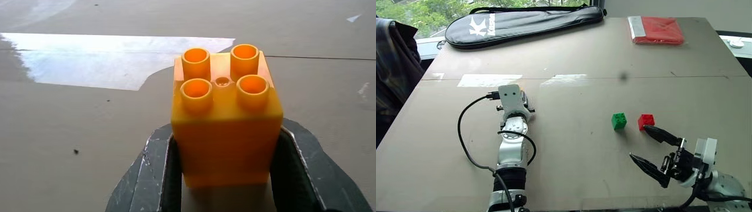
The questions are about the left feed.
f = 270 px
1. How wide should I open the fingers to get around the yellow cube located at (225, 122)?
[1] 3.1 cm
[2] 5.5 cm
[1]
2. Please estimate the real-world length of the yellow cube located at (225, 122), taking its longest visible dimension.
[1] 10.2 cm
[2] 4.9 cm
[2]
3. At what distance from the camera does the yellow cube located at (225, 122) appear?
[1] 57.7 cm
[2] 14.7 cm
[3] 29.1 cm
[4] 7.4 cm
[4]
